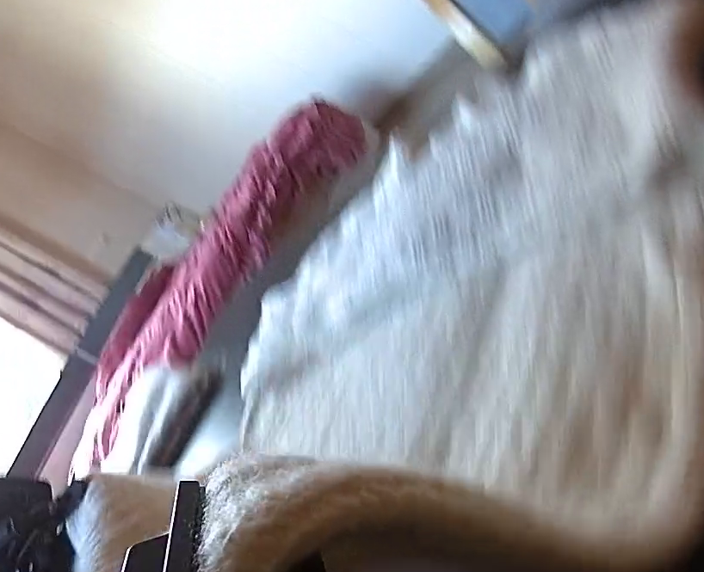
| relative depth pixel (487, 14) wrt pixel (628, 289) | 1.81 m |
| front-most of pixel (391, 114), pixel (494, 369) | Pixel (494, 369) |
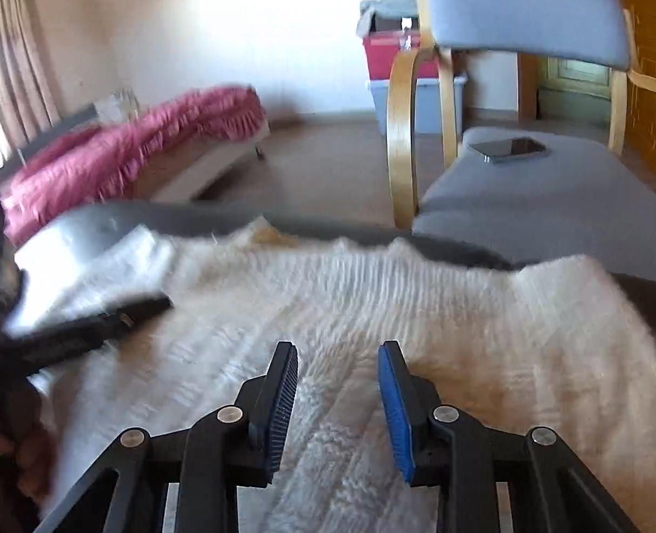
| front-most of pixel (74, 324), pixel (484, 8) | Pixel (74, 324) |
